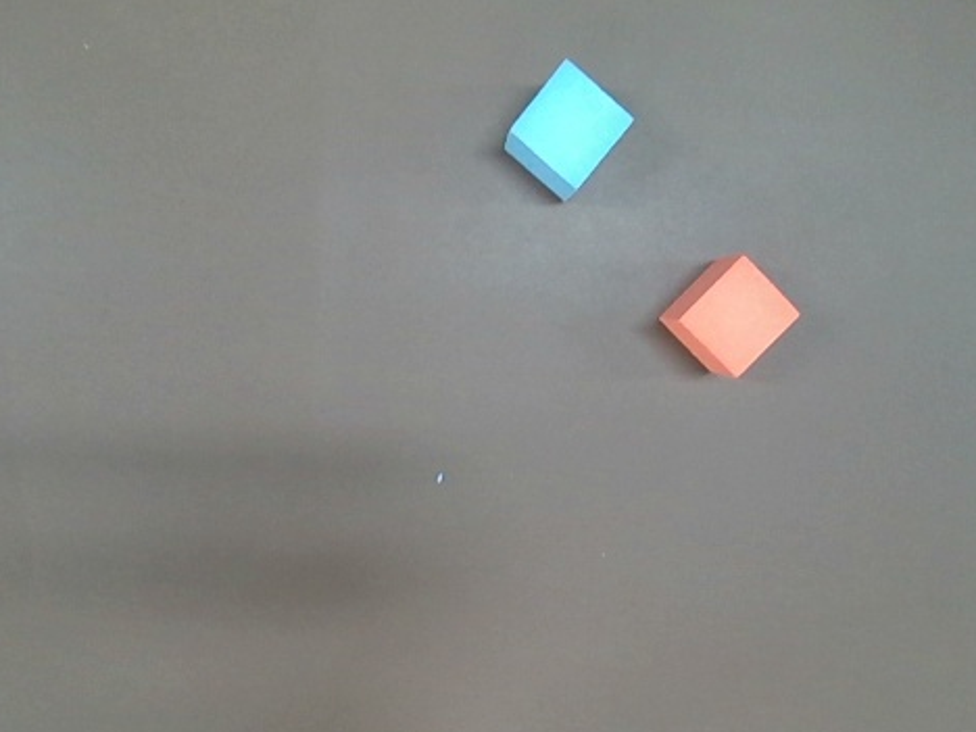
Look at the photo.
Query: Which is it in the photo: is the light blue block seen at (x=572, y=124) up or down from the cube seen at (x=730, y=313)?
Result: up
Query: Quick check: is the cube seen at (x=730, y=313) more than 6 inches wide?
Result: no
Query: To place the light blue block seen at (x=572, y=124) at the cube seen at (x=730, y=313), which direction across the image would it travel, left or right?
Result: right
